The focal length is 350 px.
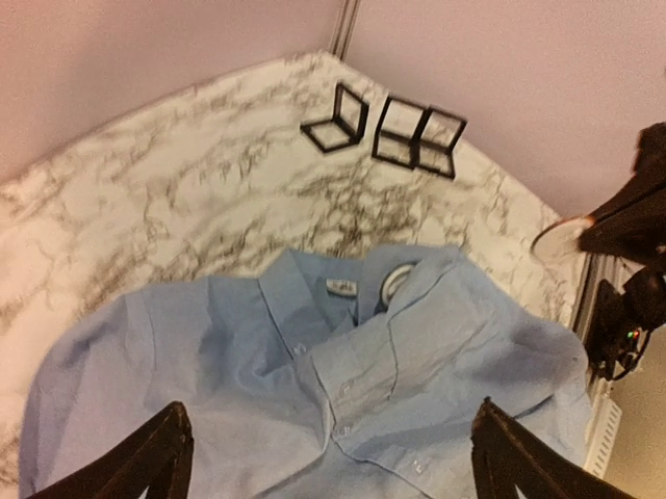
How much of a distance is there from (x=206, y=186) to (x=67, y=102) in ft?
0.83

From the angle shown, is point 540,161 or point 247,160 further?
point 540,161

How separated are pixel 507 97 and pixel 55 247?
762mm

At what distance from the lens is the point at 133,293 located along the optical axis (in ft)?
0.99

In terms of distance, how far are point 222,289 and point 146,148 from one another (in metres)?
0.26

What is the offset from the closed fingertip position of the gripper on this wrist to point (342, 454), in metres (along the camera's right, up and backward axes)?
(0.011, -0.130, -0.180)

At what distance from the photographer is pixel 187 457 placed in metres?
0.09

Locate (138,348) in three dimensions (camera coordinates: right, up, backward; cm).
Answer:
(-17.3, -9.4, -28.1)

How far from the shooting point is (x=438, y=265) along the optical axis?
28.5 cm

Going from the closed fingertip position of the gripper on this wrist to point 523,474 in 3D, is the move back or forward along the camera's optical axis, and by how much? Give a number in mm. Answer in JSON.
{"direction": "back", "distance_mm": 31}

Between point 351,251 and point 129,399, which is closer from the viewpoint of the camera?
point 129,399

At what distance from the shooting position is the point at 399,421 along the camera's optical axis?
303mm

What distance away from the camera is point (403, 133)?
1.900 feet

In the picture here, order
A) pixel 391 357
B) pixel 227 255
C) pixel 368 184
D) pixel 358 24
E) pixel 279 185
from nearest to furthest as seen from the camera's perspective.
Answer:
1. pixel 391 357
2. pixel 227 255
3. pixel 279 185
4. pixel 368 184
5. pixel 358 24

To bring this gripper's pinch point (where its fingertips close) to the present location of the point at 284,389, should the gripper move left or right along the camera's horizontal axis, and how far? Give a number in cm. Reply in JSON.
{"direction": "left", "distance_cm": 3.8}

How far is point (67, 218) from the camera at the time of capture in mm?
352

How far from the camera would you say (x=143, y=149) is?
0.44 m

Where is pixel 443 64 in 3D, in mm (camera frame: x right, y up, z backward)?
(231, 366, -634)

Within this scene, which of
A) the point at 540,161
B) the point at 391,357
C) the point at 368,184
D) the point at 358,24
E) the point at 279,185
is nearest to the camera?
the point at 391,357

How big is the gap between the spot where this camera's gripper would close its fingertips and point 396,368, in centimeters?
17.1

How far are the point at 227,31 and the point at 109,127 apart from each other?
0.831 ft

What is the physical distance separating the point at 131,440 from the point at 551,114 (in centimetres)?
72.0

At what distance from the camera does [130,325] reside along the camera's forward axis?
0.29 m

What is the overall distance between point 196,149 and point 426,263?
0.35m

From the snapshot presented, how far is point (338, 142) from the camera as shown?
52.3 centimetres

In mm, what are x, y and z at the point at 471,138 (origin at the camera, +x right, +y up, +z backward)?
(299, 224, -686)

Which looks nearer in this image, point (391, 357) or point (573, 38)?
point (391, 357)
